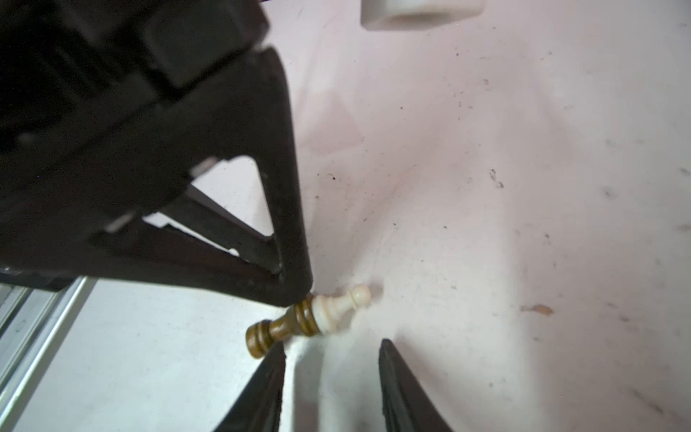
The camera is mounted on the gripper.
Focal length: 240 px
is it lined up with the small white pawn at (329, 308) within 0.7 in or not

yes

